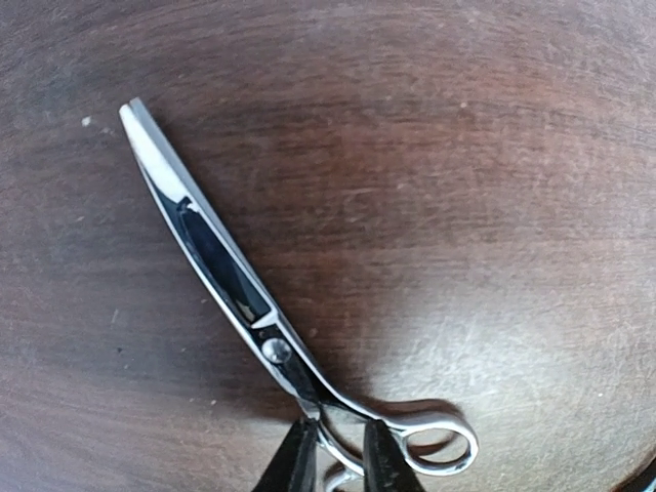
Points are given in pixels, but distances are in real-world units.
The distance from pixel column 482, row 30 to pixel column 292, row 397 is 4.5 inches.
The distance of pixel column 374, row 34 from pixel column 123, row 390 is about 5.1 inches.
For pixel column 563, row 43 versus pixel column 123, row 390, closer to the camera is pixel column 563, row 43.
Weighing pixel column 292, row 397 against pixel column 374, row 34 for camera distance, the nearer is pixel column 374, row 34.
From the viewpoint of this photo, pixel column 498, row 115 is 3.0 inches away.
